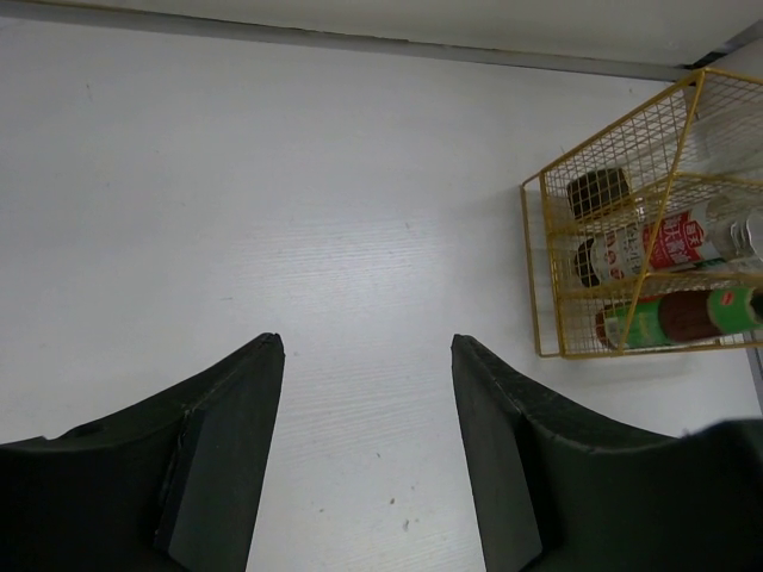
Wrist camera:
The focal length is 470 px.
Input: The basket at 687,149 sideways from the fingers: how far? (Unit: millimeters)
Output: 278mm right
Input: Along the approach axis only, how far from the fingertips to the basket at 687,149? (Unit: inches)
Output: 10.9in
